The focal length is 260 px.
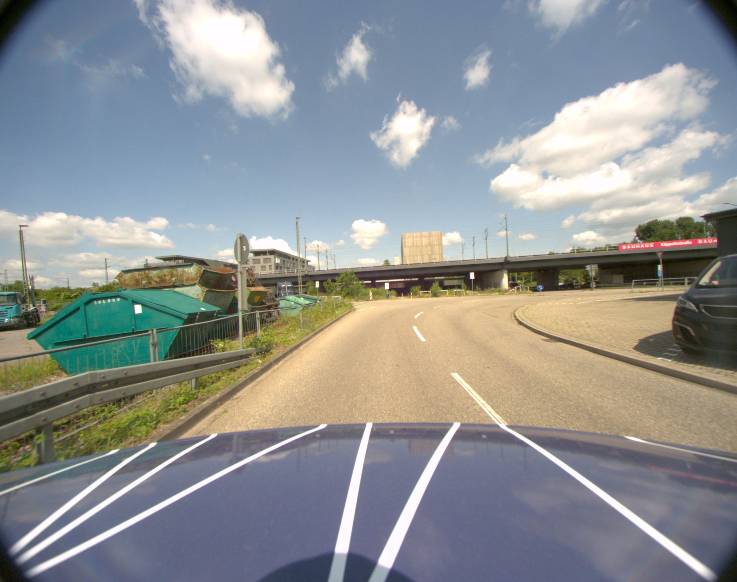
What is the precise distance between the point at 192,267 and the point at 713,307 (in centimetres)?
1199

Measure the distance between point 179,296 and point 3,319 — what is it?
78.4 ft

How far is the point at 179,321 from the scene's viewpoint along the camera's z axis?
241 inches

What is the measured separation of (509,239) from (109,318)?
55860 millimetres

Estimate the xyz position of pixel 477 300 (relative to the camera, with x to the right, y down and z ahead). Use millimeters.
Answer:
(9872, 626, 23703)

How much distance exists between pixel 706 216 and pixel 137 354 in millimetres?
20265

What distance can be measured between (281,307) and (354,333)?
31.5 feet

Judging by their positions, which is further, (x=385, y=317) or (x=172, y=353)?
(x=385, y=317)

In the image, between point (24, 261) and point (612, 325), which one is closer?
point (612, 325)

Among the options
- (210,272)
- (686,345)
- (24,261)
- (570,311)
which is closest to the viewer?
(686,345)

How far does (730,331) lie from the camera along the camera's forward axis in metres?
4.04

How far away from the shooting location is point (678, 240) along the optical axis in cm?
4441

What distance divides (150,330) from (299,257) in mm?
23391

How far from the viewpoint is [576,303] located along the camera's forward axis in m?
14.8

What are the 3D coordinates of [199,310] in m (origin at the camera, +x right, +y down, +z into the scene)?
(-4.88, 0.47, 7.42)

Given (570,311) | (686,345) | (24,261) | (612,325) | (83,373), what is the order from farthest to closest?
(24,261)
(570,311)
(612,325)
(83,373)
(686,345)

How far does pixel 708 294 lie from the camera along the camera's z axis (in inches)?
183

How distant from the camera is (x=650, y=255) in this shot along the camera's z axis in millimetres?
47097

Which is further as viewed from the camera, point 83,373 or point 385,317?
point 385,317

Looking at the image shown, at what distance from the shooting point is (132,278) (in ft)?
27.7

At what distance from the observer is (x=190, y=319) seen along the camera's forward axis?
6.36m

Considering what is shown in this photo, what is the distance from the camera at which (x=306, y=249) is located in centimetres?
5963

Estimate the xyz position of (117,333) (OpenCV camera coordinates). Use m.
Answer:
(-5.92, 0.93, 6.05)
